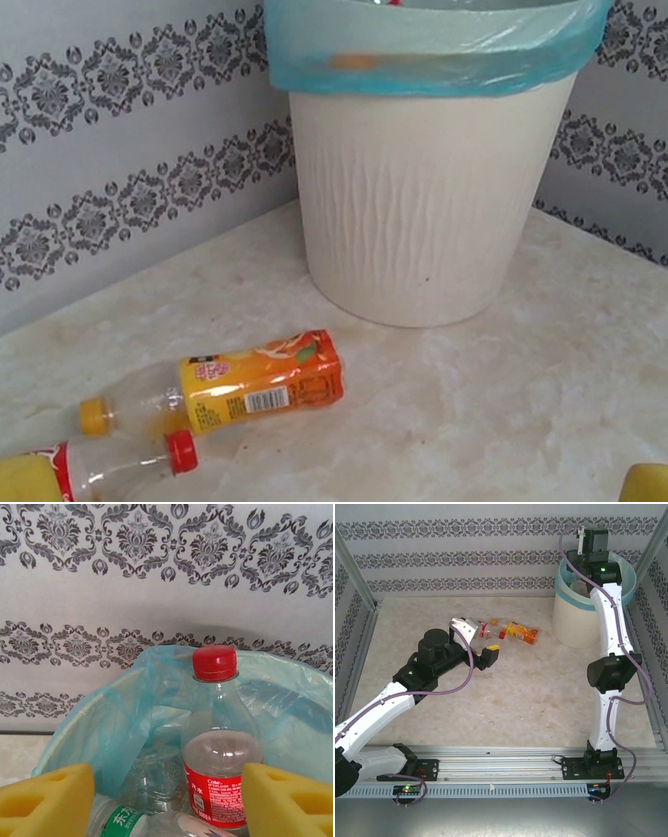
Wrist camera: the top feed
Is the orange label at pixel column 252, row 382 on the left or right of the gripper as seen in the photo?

Left

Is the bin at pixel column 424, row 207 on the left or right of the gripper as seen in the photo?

Right

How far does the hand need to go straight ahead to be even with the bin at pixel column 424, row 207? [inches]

Approx. 14.5 inches

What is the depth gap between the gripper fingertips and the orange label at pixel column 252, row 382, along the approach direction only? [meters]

Approx. 0.287 meters

